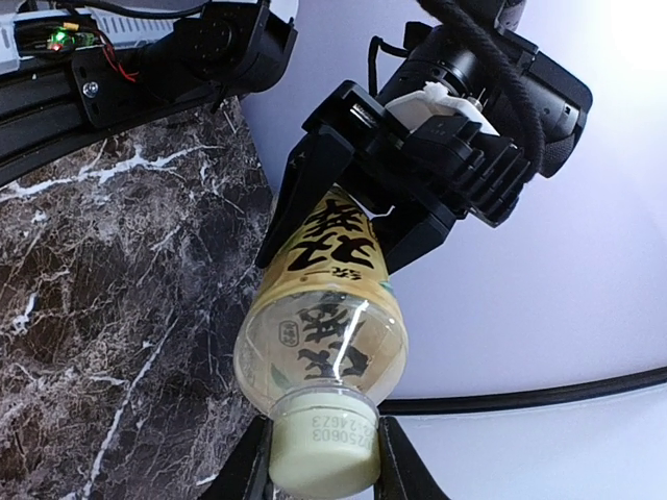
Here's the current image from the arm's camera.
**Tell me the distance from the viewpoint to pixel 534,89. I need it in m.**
around 0.179 m

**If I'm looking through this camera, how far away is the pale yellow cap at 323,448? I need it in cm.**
around 7.5 cm

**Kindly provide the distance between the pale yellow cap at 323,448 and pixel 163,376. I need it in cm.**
around 27.2 cm

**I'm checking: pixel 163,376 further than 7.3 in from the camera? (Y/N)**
Y

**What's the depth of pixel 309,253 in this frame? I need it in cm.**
around 13.0 cm

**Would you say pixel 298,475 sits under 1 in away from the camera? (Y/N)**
N

